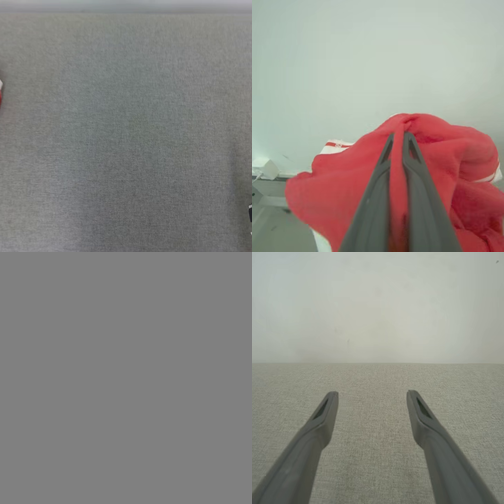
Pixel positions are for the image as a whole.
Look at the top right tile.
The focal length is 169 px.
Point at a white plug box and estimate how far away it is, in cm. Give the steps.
Position in the image: (264, 168)
Opposite edges: (255, 159), (274, 178)
Span in the image = √((274 - 255)² + (178 - 159)²) = 27 px
True span ≈ 11.6 cm
Distance = focal length · true span / span in the image = 169 · 11.6 / 27 = 72.6 cm
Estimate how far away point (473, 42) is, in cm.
36.1
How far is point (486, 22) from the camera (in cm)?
33.8
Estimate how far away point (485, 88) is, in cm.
40.9
